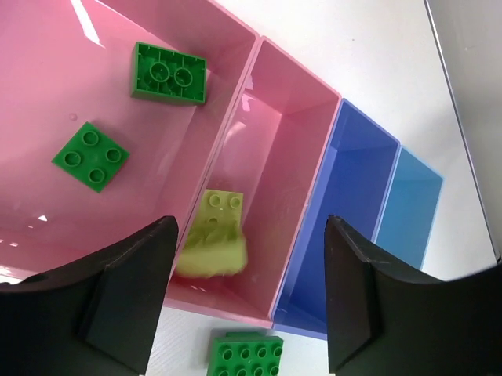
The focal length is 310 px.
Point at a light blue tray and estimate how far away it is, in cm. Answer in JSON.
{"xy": [412, 203], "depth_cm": 30.5}
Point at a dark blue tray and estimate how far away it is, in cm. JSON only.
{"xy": [356, 180], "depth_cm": 27.9}
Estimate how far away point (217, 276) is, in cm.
24.7
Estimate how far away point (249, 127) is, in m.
0.26
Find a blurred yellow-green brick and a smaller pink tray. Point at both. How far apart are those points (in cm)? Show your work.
Blurred yellow-green brick: pixel (213, 236), depth ≈ 20.2 cm
Smaller pink tray: pixel (289, 142), depth ≈ 25.2 cm
Gap in the image plane ≈ 8.9 cm
Depth gap = 25.2 - 20.2 = 5.0 cm
Straight-line distance = √(gap in the image plane² + depth gap²) = √(8.9² + 5.0²) = 10.2 cm
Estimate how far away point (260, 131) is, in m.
0.27
